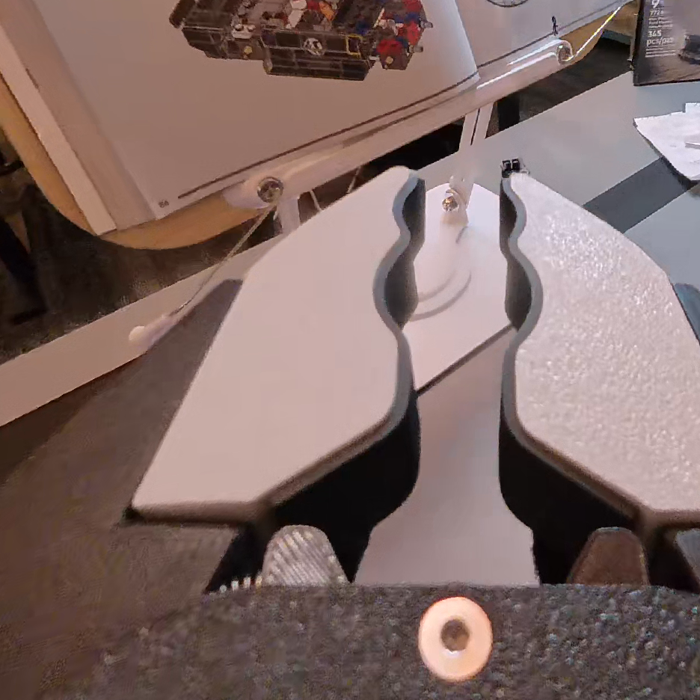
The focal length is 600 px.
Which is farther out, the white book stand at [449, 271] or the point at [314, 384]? That's the white book stand at [449, 271].
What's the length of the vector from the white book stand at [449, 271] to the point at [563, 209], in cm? Approximately 33 cm.
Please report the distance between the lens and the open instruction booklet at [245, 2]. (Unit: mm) Its depth is about 231 mm.
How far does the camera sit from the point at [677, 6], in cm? About 20 cm from the camera.
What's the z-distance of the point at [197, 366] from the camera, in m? 0.09 m.
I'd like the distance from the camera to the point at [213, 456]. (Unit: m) The depth is 0.08 m.
